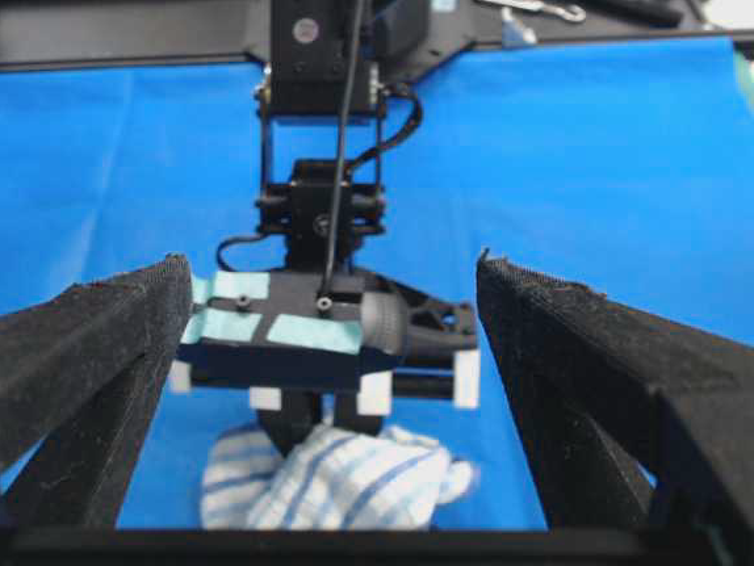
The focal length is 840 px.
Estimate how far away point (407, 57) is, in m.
0.717
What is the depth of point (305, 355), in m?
0.303
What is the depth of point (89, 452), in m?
0.131
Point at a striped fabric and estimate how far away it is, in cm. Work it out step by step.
Pixel: (343, 479)
Endpoints: (204, 476), (477, 476)
Apparent size = 477 - 204 = 273 px
Physical size ≈ 14.4 cm
Depth = focal length × physical size / apparent size = 840 × 14.4 / 273 = 44.3 cm
